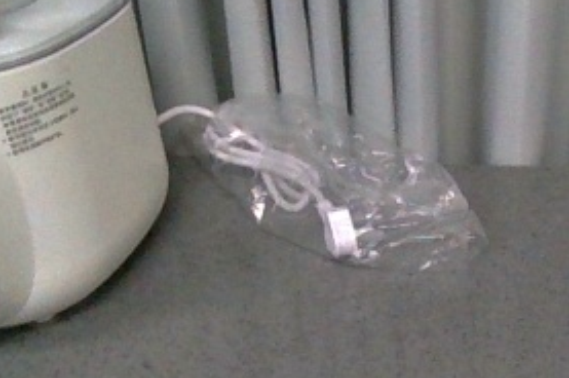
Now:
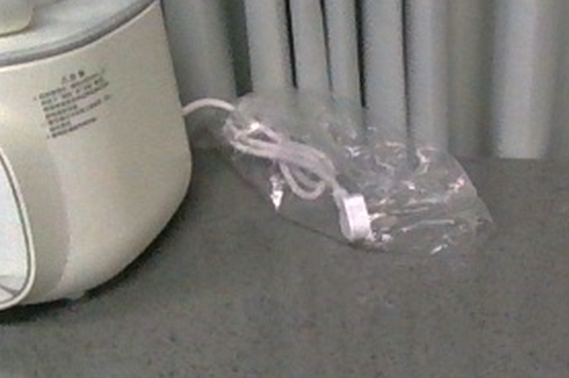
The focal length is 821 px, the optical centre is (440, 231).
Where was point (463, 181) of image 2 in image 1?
[453, 193]
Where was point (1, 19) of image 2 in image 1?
out of view
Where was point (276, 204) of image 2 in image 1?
[258, 217]
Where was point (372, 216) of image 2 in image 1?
[358, 231]
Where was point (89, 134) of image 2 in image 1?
[54, 150]
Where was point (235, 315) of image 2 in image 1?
[212, 339]
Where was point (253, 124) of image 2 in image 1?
[234, 131]
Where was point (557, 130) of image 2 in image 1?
[551, 135]
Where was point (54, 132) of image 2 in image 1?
[15, 149]
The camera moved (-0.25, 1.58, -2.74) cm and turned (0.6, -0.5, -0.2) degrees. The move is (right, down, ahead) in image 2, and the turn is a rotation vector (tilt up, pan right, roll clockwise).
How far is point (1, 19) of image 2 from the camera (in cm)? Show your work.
Same point in image 1: out of view, so can't triangulate
Depth by eye ≈ 44.8 cm
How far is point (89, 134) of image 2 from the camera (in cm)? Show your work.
Same point in image 1: (54, 150)
Lens distortion: small
Corrected for the turn = (54, 150) rotated by (-0.6, 0.5, 0.2) degrees = (63, 158)
Shift in x = 63 - 89 = -26 px
Pixels from centre = 63 - 440 = -377 px
Depth = (focal length · move right - pixels from centre · move ahead) / shift = (821 · (-0.25) - (-377) · (-2.74)) / (-26) = (-205.25 - 1032.98) / (-26) = -1238.23 / (-26) = 47.6 cm
